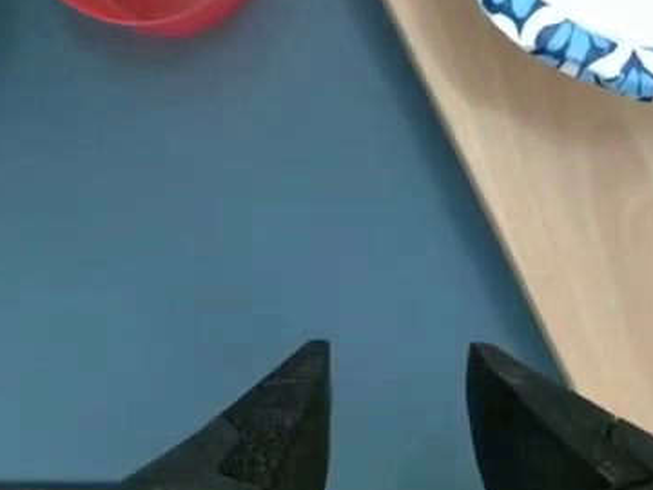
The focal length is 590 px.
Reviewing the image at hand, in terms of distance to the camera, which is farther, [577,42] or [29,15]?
[29,15]

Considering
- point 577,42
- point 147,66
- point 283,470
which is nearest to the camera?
point 283,470

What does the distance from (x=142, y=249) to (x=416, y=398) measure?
16.8 centimetres

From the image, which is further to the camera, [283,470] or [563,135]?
[563,135]

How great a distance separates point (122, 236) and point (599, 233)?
24.3 centimetres

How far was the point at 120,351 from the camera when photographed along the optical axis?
1.050ft

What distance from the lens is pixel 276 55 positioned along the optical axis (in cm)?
32.2

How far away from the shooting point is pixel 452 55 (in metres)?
0.268

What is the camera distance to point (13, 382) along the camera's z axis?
12.78 inches

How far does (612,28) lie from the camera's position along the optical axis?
0.749 ft

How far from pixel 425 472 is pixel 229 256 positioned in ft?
0.508

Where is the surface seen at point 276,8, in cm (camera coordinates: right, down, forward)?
(-2.7, -12.8, 32.4)

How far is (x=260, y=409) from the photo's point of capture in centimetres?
7.6

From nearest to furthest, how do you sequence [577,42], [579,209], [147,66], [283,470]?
1. [283,470]
2. [577,42]
3. [579,209]
4. [147,66]

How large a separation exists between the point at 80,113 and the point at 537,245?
25.2cm

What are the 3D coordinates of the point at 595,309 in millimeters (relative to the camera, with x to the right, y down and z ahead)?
(122, 29, 260)

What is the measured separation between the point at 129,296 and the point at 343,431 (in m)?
0.137

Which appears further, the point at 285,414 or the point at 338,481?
the point at 338,481

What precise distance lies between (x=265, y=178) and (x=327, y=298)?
0.238ft

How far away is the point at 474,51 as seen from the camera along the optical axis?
267 millimetres

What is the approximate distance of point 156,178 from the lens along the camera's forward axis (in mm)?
324

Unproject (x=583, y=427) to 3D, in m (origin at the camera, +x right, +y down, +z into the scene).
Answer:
(0.031, 0.022, 0.069)

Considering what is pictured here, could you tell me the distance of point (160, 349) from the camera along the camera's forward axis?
12.53 inches
